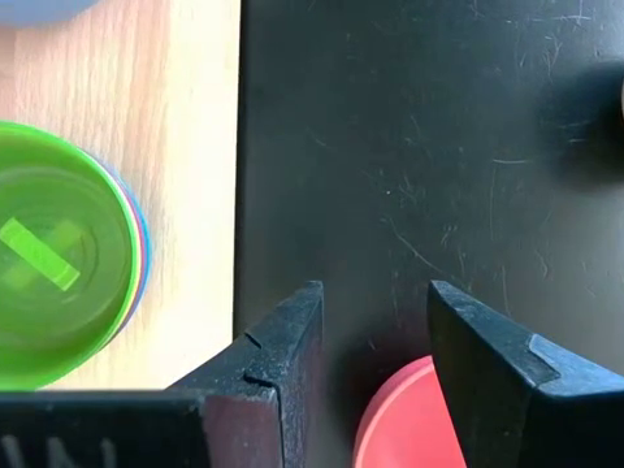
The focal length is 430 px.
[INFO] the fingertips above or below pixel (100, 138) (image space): below
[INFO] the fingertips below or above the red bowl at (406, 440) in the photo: above
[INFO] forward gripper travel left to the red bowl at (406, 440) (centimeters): 13.8
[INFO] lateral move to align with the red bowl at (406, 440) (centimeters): 3.4 right
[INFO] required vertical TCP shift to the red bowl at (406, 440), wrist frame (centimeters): 19.1 down
